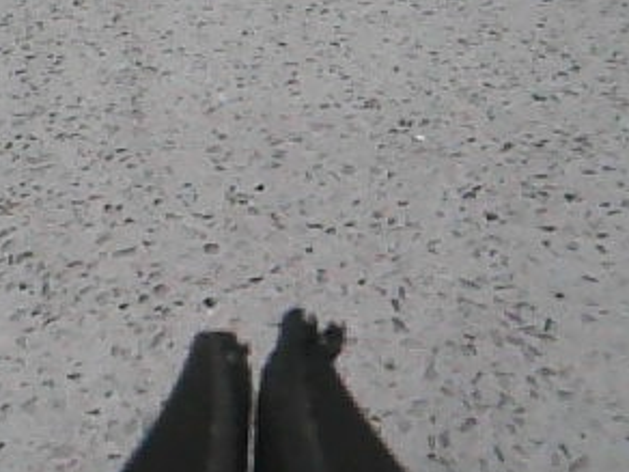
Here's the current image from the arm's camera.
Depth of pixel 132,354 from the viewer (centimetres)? Around 17.6cm.
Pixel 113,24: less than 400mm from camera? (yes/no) Yes.
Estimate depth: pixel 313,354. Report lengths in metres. Estimated at 0.109m.
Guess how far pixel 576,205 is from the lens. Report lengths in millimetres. Roughly 208mm from the viewpoint.
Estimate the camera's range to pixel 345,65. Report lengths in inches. 9.5in or so.
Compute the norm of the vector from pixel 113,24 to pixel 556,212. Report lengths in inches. Around 4.6in, point to point.
